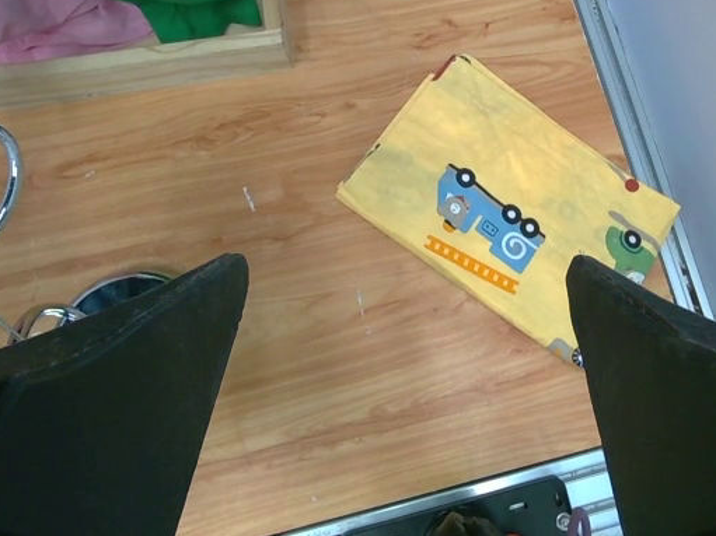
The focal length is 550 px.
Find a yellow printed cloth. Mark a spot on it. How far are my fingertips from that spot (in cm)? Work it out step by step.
Where the fingertips would meet: pixel (405, 271), depth ≈ 14.9 cm
Yellow printed cloth: pixel (471, 181), depth ≈ 52.3 cm
Ahead = object depth − fingertip depth = 52.3 − 14.9 = 37.4 cm
Right of the fingertips ≈ 4.7 cm
Down from the fingertips ≈ -3.7 cm
Total distance = √(ahead² + right² + down²) = √(37.4² + 4.7² + (-3.7)²) = 37.9 cm
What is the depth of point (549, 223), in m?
0.52
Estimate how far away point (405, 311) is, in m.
0.51
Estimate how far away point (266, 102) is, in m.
0.55
